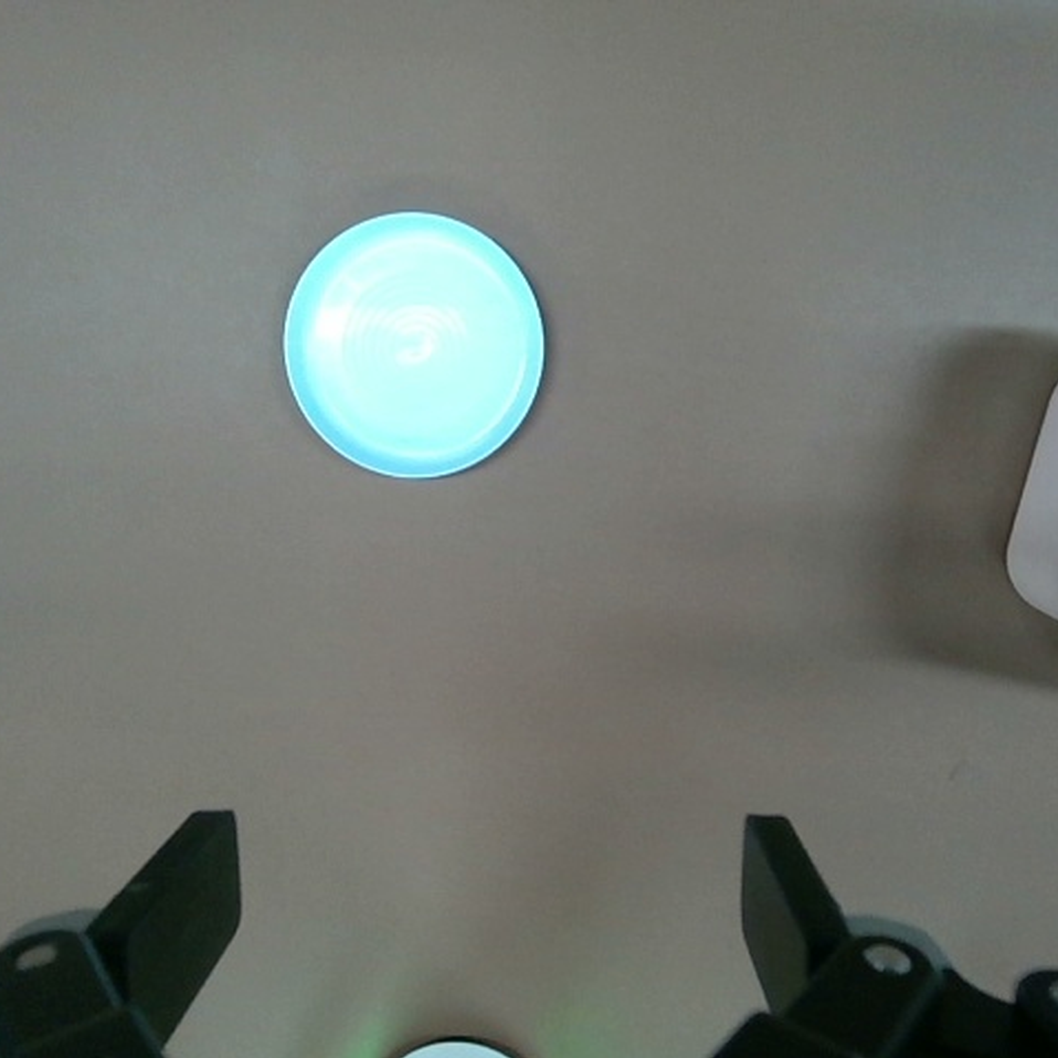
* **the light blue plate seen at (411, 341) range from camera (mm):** 614
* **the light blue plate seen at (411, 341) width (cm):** 18
